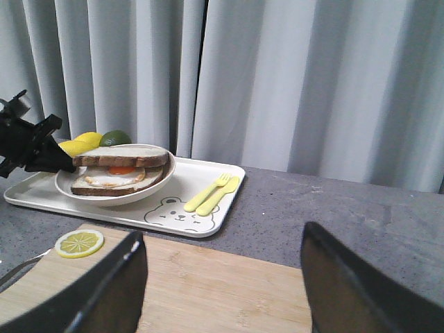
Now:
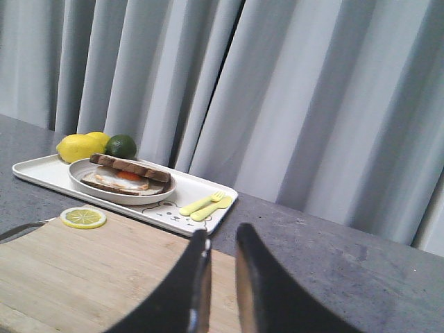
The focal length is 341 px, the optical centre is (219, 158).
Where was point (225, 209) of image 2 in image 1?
[232, 193]
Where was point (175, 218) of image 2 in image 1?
[179, 217]
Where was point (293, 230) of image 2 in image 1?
[308, 203]
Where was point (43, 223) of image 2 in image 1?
[38, 258]
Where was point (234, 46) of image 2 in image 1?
[211, 11]
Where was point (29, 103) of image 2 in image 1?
hidden
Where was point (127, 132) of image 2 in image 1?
[120, 128]
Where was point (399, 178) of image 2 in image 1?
[418, 122]
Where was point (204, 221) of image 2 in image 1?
[211, 214]
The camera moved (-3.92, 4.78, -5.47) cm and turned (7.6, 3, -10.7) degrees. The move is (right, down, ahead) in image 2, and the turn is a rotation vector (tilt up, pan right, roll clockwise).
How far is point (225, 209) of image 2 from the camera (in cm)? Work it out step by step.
Same point in image 1: (232, 193)
Lens distortion: small
With the camera's turn undone = (232, 193) rotated by (-7.6, -3, 10.7) degrees = (203, 240)
Shift in y = 240 - 209 = 31 px
Pixels from centre = 240 - 158 = 82 px
Depth = (focal length * move down - pixels from centre * move ahead) / shift = (341 * 4.78 - 82 * (-5.47)) / 31 = (1629.98 - (-448.54)) / 31 = 2078.52 / 31 = 67.0 cm
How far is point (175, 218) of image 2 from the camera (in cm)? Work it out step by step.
Same point in image 1: (179, 217)
Lens distortion: small
With the camera's turn undone = (179, 217) rotated by (-7.6, -3, 10.7) degrees = (144, 255)
Shift in y = 255 - 218 = 37 px
Pixels from centre = 255 - 158 = 97 px
Depth = (focal length * move down - pixels from centre * move ahead) / shift = (341 * 4.78 - 97 * (-5.47)) / 37 = (1629.98 - (-530.59)) / 37 = 2160.57 / 37 = 58.4 cm
